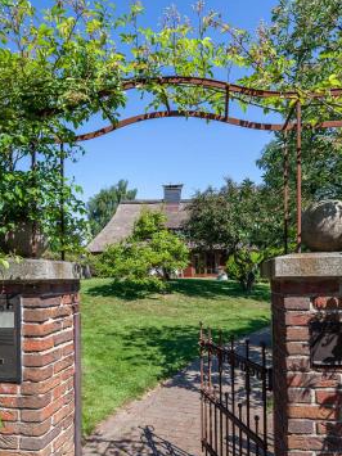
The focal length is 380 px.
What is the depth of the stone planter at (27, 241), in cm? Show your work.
Opposite edges: (2, 241), (47, 241)
Actual size ≈ 32.5 cm
Size in pixels = 47 − 2 = 45 px
Depth = focal length × actual size / size in pixels = 380 × 32.5 / 45 = 274.4 cm
